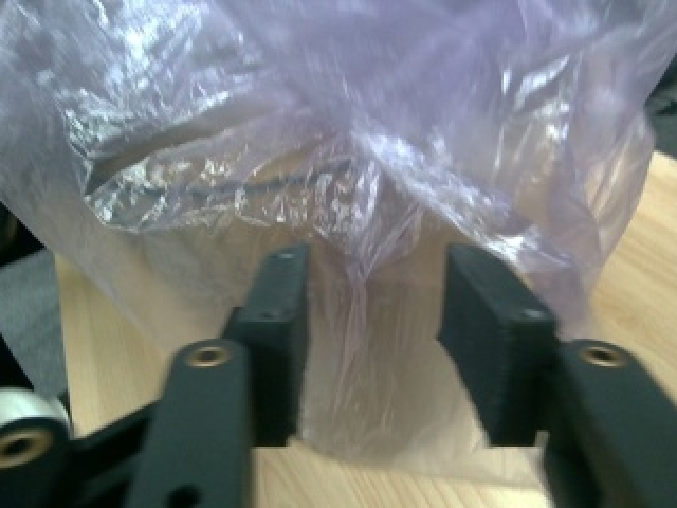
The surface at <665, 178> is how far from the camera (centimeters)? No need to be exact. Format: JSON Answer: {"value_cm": 44}
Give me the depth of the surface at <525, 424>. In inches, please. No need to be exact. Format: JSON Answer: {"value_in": 3}
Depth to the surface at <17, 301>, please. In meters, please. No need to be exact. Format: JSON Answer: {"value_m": 1.45}
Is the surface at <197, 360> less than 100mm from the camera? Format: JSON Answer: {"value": true}
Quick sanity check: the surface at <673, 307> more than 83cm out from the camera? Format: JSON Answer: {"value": false}
